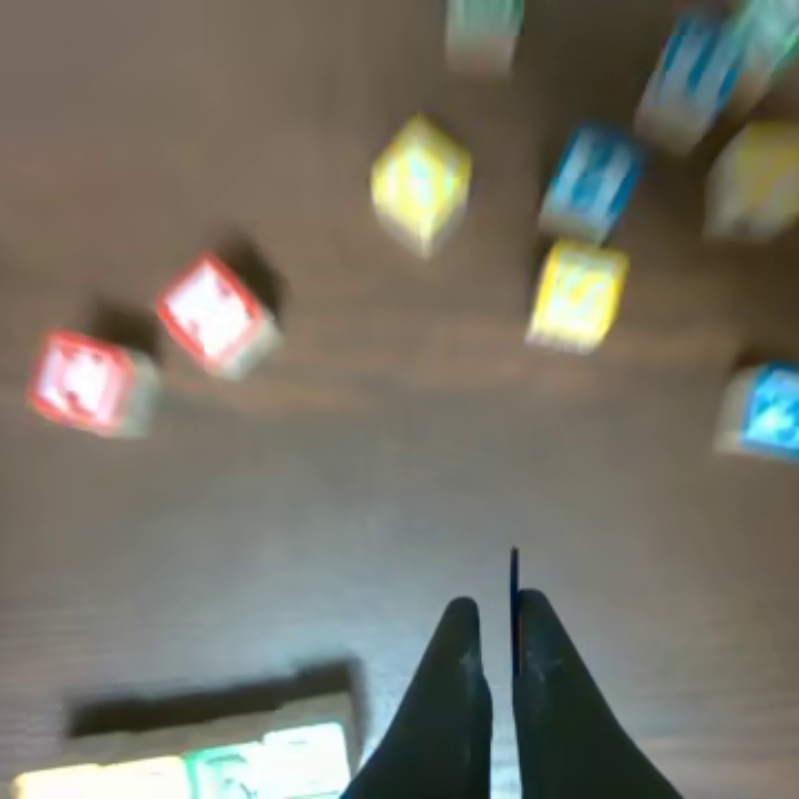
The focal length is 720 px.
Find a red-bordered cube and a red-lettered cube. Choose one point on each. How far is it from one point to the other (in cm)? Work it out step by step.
Red-bordered cube: at (214, 314), depth ~ 27.6 cm
Red-lettered cube: at (96, 378), depth ~ 27.4 cm
Offset across the image ~ 5.1 cm
Depth offset = 27.6 - 27.4 = 0.2 cm
Straight-line distance = sqrt(offset across the image**2 + depth offset**2) = sqrt(5.1**2 + 0.2**2) = 5.1 cm
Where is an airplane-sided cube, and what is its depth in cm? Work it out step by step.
Position in the image: (584, 269)
Edges: (540, 289), (616, 307)
Apparent span = sqrt((616 - 540)**2 + (307 - 289)**2) = 78 px
Actual span ~ 3.1 cm
Distance from the camera = focal length * actual span / apparent span = 720 * 3.1 / 78 = 28.6 cm
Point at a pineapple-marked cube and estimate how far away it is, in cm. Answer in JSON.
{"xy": [762, 189], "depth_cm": 29.4}
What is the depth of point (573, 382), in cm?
31.5
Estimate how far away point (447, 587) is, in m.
0.307
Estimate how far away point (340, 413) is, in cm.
30.9
